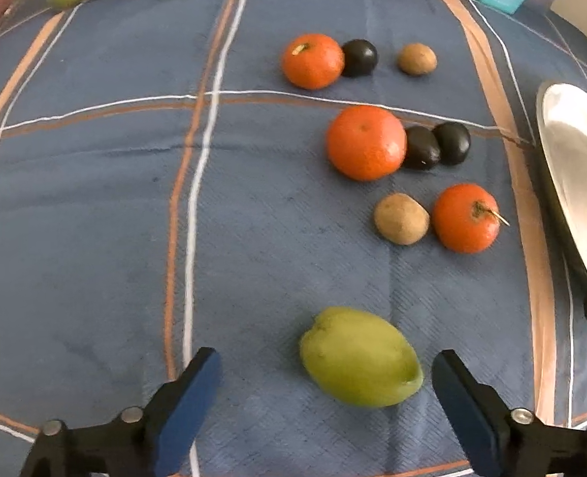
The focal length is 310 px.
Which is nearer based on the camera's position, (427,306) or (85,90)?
(427,306)

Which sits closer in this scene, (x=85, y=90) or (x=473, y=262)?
(x=473, y=262)

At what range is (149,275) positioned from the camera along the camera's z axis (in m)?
0.16

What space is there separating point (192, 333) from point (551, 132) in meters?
0.35

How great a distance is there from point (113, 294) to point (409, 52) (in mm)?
279

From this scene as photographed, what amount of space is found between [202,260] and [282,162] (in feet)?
0.25

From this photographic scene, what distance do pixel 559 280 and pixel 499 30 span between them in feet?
1.07

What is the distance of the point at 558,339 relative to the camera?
0.536ft

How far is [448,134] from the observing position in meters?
0.19

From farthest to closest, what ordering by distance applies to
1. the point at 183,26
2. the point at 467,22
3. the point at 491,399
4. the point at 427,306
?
1. the point at 467,22
2. the point at 183,26
3. the point at 427,306
4. the point at 491,399

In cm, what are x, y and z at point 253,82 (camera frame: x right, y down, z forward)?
(-3.1, -11.4, 20.8)

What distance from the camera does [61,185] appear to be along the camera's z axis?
0.17 meters

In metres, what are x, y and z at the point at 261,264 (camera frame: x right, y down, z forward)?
(-0.017, 0.014, 0.168)

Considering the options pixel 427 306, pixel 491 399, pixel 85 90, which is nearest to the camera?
pixel 491 399

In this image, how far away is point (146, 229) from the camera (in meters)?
0.17

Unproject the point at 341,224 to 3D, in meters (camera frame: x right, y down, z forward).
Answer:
(0.028, -0.008, 0.179)

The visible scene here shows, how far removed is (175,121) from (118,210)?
0.232ft

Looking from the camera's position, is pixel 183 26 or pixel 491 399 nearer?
pixel 491 399

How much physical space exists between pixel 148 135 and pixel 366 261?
165mm

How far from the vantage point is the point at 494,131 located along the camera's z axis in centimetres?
21.5

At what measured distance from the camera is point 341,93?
0.698 feet

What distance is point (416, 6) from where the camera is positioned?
0.27m

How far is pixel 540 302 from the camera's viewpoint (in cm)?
17.1
